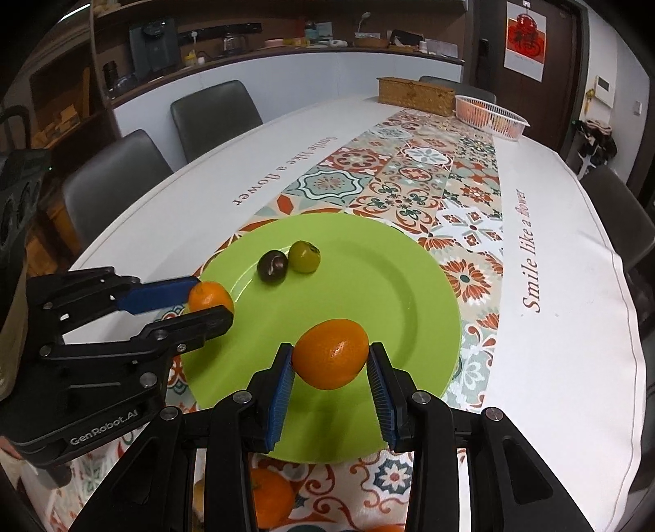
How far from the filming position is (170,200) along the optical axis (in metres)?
0.352

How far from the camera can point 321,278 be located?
0.221 meters

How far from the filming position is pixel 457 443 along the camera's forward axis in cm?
6.6

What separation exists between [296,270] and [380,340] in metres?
0.094

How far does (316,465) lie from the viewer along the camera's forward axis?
13.2 cm

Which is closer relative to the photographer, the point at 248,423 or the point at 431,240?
the point at 248,423

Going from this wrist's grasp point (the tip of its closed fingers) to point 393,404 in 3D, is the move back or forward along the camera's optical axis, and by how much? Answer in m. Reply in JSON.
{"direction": "back", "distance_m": 0.054}

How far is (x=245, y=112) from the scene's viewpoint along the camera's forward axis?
0.871 meters

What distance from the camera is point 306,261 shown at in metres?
0.213

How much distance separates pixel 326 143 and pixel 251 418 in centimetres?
48.5

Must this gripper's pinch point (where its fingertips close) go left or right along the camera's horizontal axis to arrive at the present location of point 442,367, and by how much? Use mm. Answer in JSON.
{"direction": "right", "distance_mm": 73}

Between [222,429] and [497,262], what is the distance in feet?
0.929

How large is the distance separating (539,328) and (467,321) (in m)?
0.086

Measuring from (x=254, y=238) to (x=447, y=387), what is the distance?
210 mm

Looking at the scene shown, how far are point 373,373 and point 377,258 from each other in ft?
0.452

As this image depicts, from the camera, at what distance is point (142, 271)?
251mm

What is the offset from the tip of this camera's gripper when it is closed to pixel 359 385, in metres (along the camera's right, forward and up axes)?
(0.018, 0.031, -0.034)

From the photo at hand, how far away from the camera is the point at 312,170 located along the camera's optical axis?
36.6 cm

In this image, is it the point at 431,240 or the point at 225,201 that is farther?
the point at 225,201

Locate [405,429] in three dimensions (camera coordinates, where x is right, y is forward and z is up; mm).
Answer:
(24, 68, -47)

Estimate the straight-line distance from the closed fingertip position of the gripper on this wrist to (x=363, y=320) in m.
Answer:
0.069

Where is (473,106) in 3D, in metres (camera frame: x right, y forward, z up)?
(0.414, 0.515, 0.510)

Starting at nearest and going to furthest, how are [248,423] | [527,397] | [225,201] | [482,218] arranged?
[248,423] < [527,397] < [482,218] < [225,201]

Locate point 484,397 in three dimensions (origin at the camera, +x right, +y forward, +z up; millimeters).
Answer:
(116, 151, -88)

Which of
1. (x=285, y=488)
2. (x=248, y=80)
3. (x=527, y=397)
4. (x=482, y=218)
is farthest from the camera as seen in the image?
(x=248, y=80)

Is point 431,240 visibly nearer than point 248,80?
Yes

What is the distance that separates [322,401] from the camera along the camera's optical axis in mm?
153
